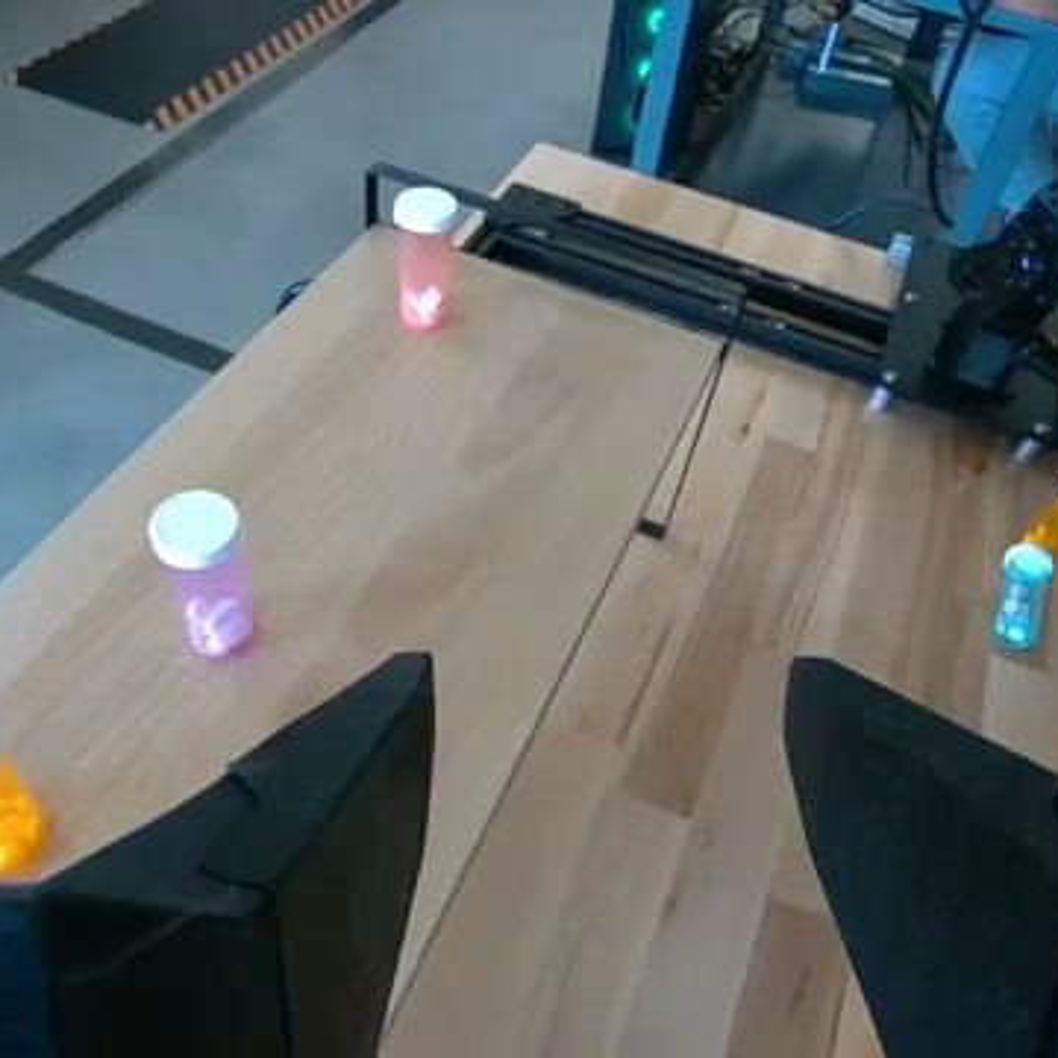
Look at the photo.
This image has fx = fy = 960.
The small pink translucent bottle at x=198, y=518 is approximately 2.2 cm in width.
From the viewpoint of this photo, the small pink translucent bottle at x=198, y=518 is 29.3 cm away.
